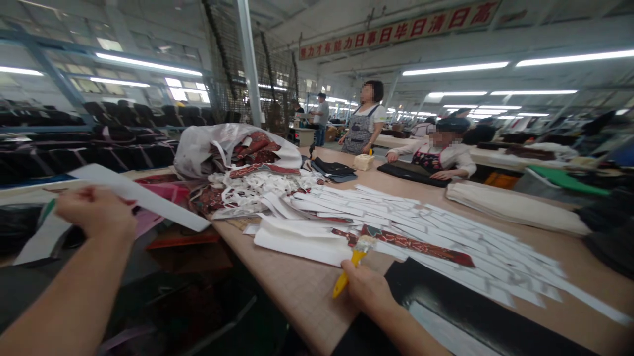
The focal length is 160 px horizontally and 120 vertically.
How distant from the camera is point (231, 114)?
1391mm

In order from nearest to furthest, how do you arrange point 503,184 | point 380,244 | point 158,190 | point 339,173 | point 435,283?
1. point 435,283
2. point 380,244
3. point 158,190
4. point 339,173
5. point 503,184

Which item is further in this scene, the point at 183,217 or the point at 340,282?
the point at 183,217

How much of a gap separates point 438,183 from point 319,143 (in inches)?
148.93

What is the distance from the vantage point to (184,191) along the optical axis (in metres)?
0.628

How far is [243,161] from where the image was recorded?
681 millimetres

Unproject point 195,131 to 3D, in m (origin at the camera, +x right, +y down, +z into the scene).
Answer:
(-0.429, -0.227, 0.544)

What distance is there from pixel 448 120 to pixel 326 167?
2.982 ft

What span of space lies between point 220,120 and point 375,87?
1457mm

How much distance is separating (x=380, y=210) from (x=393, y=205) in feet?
0.283

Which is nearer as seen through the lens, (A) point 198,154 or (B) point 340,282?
(B) point 340,282

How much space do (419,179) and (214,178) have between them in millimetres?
1094

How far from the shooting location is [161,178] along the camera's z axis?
65.5cm

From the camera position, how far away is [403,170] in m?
1.023

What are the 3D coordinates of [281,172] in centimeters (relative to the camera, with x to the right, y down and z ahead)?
(-14.7, -4.3, 61.8)

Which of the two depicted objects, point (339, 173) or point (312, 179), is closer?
point (312, 179)

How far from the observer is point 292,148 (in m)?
0.751

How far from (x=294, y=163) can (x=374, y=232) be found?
1.588 feet

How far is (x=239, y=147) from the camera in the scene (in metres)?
0.646

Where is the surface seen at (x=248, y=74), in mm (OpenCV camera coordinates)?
(-443, -890, 979)

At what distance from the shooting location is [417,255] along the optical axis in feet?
1.366

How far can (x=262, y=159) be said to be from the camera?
67.5 centimetres

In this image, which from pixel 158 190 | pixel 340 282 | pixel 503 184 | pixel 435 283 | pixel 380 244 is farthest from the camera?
pixel 503 184
